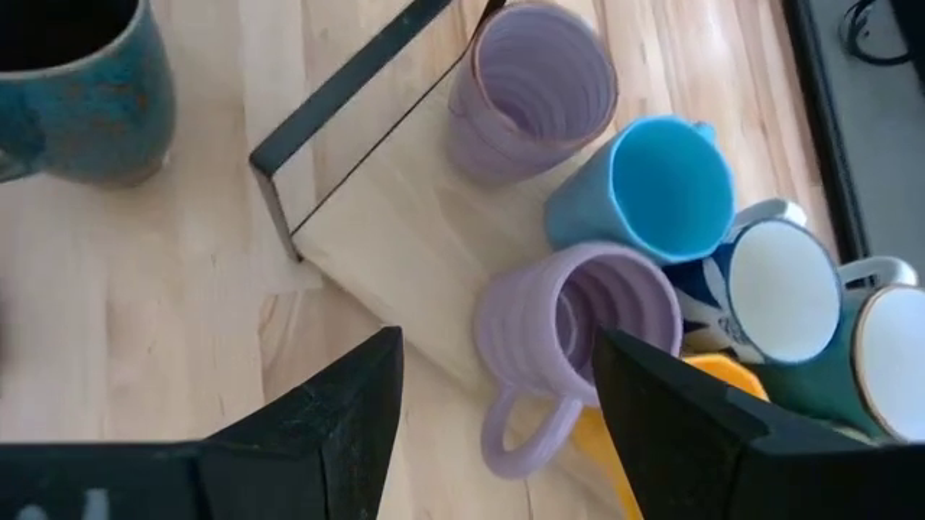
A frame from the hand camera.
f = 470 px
gripper axis vs the ribbed lilac mug at (535, 91): inside 2.7cm?
Nope
Alignment to the green mug at (856, 387), two components please: lateral and vertical.
21.5cm to the right, 10.2cm down
gripper pushed 30cm where it points... still short of the dark mug at (88, 106)?
Nope
Along the approach axis only, how far from the fingertips to the green mug at (856, 387)?
12.5cm
how far is the dark mug at (88, 106) off the gripper centerline, left or right?
18.5cm to the left
Where along the depth axis is the ribbed lilac mug at (535, 91), counting from the camera?
30.9cm
